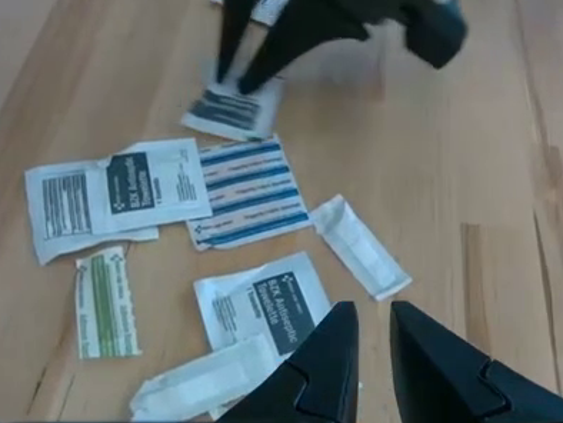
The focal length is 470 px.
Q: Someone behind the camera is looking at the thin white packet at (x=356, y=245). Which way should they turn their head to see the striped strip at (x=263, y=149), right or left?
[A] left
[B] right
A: [A] left
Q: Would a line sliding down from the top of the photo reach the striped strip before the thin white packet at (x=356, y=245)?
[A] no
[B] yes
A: [B] yes
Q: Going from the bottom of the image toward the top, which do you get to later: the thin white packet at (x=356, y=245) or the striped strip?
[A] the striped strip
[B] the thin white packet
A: [A] the striped strip
